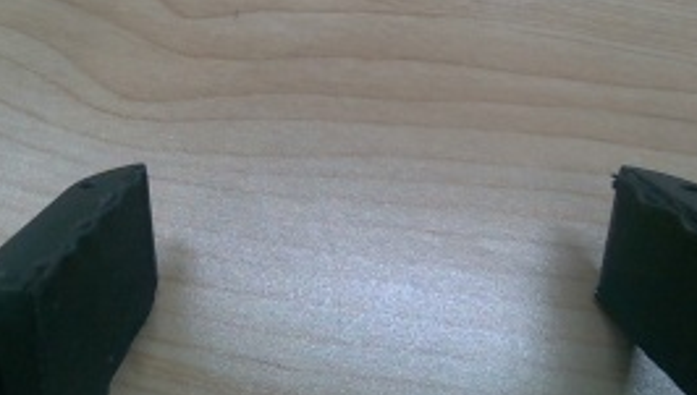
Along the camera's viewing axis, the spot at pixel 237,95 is 5 inches out.
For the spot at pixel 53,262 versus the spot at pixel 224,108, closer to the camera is the spot at pixel 53,262.
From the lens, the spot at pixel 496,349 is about 4 inches away.
